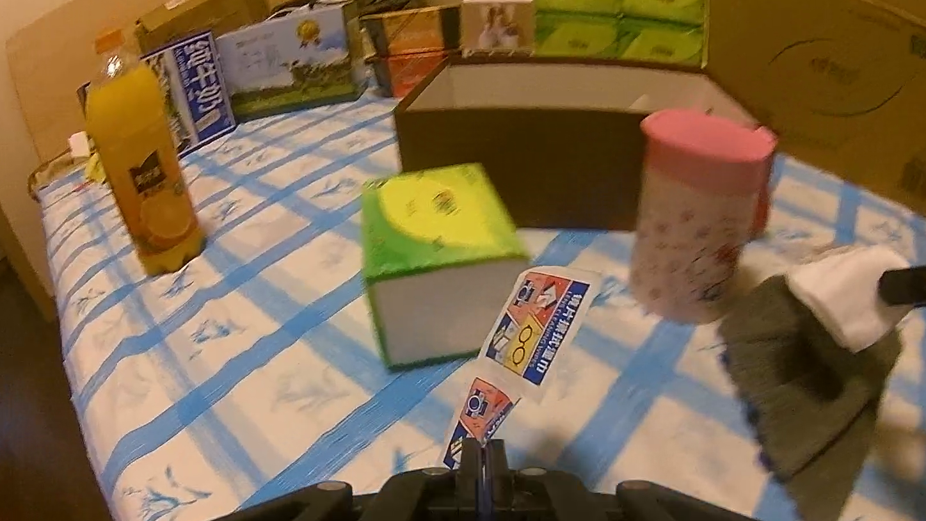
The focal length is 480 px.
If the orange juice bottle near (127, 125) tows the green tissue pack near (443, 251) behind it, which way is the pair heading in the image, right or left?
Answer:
left
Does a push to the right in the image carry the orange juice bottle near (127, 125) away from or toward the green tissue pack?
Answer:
toward
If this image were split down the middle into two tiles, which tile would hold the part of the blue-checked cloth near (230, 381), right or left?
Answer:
left
